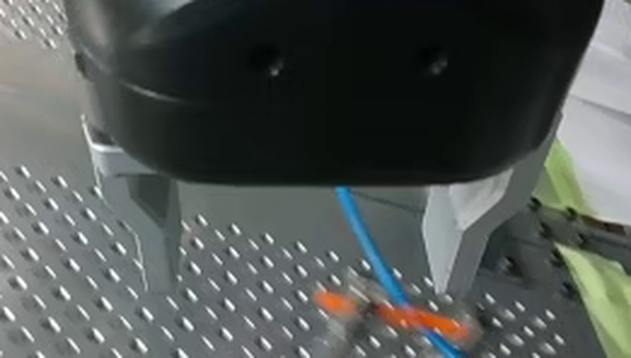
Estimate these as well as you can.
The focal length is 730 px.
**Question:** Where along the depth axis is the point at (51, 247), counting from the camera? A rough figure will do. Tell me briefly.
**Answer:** That's 36 cm.

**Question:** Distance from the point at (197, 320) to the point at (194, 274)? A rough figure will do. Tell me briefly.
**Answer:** 3 cm

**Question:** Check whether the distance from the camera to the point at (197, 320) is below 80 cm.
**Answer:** Yes.

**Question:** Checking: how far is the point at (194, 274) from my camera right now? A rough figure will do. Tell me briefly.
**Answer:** The point at (194, 274) sits about 38 cm away.

